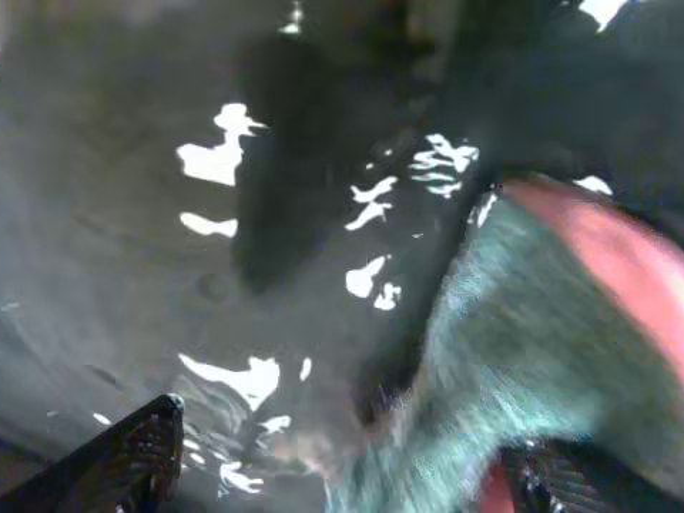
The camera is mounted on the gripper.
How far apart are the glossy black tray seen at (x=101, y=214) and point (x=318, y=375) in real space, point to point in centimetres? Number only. 6.5
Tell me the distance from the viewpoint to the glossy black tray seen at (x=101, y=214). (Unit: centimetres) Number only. 10.6
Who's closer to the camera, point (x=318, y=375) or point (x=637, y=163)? point (x=637, y=163)
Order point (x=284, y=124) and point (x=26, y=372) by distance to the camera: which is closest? point (x=284, y=124)
